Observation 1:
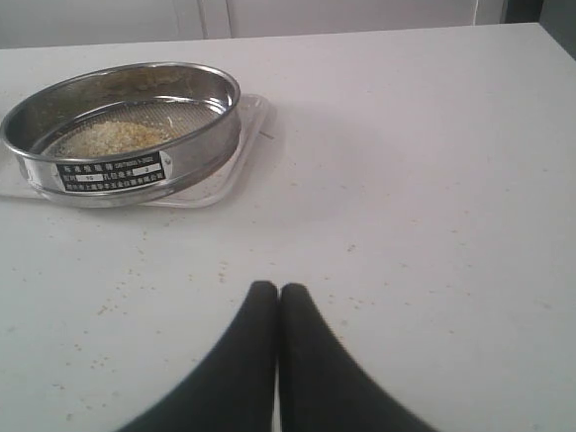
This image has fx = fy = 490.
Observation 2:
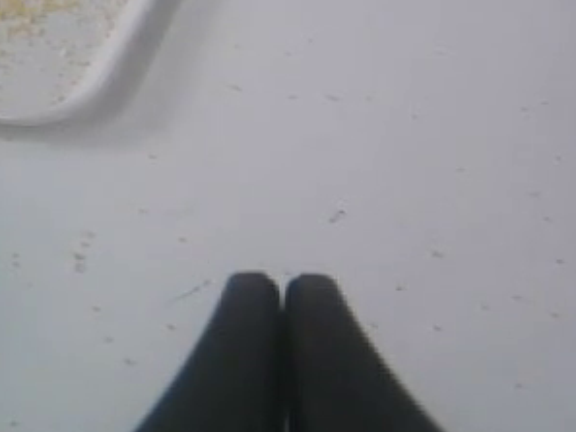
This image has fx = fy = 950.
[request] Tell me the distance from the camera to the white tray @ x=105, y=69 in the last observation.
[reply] It's roughly 40.2 centimeters from the lens.
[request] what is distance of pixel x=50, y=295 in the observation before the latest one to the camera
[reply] Around 34.1 centimeters.
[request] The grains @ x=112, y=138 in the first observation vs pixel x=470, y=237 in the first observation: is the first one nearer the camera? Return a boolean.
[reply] False
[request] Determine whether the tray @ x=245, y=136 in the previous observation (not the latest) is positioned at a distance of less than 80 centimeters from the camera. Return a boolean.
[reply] True
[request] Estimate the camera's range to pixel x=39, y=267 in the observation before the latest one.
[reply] That's 36.3 centimeters.
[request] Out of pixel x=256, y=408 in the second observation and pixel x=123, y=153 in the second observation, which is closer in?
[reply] Closer: pixel x=256, y=408 in the second observation
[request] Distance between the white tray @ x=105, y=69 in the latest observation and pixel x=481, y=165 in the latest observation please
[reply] They're about 16.2 centimeters apart.
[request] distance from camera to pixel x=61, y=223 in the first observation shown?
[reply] Roughly 40.3 centimeters from the viewpoint.
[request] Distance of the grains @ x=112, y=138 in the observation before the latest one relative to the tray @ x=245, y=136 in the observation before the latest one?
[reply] I get 12.4 centimeters.
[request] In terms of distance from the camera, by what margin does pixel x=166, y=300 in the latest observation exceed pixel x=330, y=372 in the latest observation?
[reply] It's 22.5 centimeters deeper.
